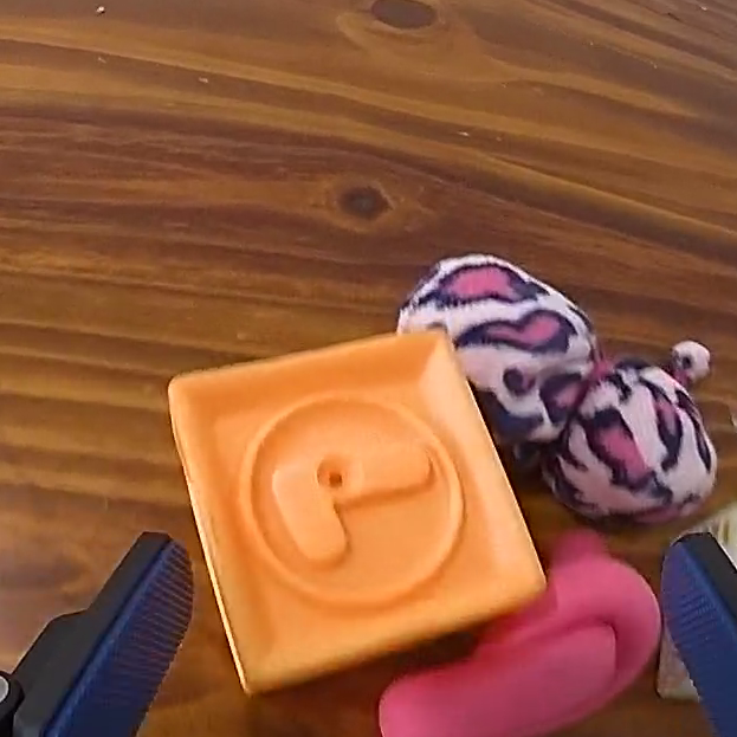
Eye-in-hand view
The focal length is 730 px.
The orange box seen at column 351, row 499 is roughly 5.4 centimetres across.
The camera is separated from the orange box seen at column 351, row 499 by 12.0 centimetres.
